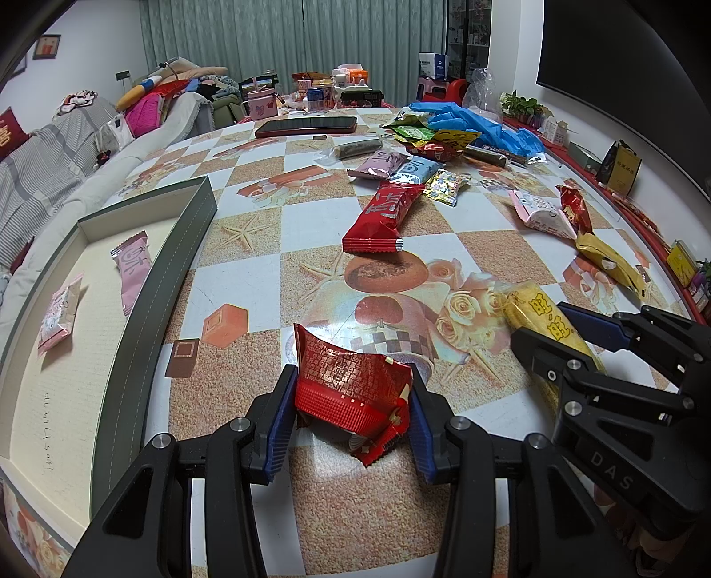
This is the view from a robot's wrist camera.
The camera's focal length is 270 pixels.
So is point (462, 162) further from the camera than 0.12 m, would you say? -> Yes.
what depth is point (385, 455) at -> Depth: 0.103 m.
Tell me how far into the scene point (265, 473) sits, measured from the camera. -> Close to 0.062 m.
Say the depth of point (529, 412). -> Around 0.108 m.
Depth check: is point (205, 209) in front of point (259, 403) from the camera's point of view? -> No.
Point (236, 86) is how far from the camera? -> 1.704 m.
